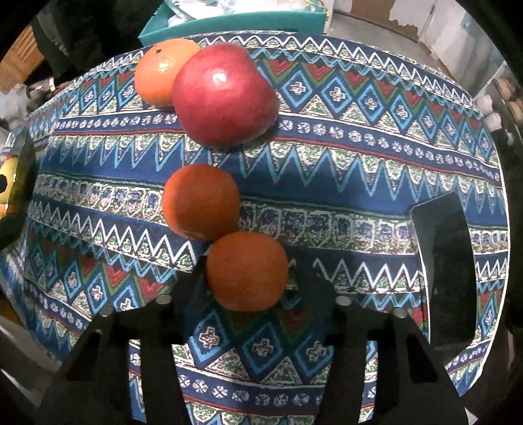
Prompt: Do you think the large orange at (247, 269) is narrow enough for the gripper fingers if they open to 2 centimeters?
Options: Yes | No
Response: No

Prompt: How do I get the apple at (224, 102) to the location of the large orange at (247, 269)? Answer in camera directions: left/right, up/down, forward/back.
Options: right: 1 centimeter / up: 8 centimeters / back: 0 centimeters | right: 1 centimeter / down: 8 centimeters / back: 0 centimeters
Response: right: 1 centimeter / down: 8 centimeters / back: 0 centimeters

